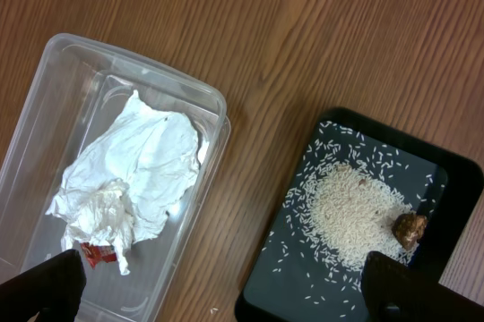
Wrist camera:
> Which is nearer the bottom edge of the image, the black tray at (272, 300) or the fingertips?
The black tray at (272, 300)
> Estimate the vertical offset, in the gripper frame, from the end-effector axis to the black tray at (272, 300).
Down by 24.1 centimetres
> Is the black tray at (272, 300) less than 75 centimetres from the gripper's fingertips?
Yes
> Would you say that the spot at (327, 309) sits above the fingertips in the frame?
No
